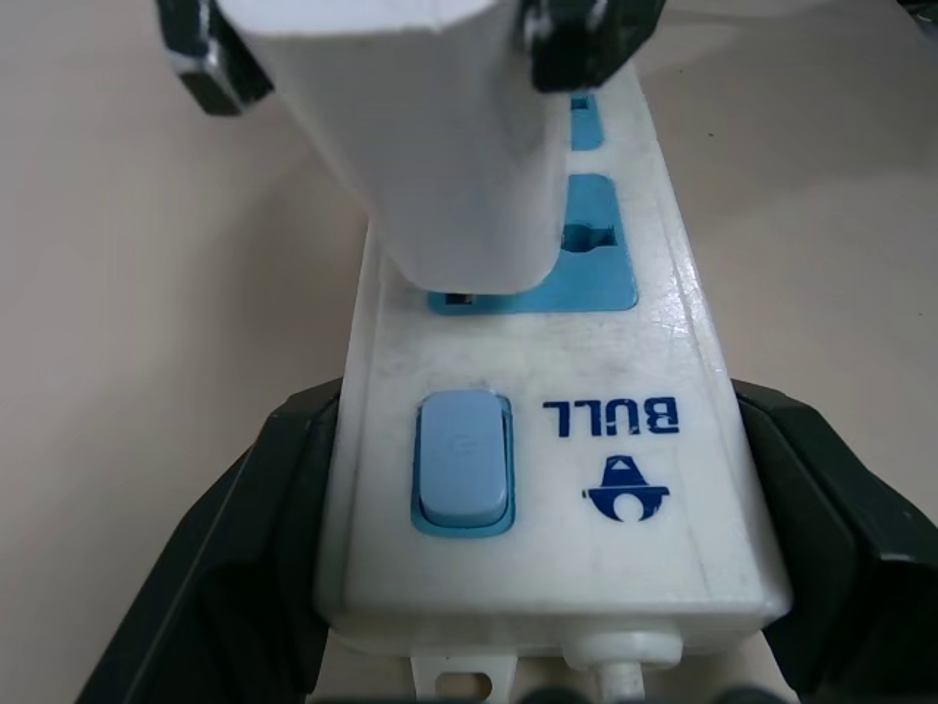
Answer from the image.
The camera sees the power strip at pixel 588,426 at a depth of 3 in.
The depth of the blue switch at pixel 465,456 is 3 in.
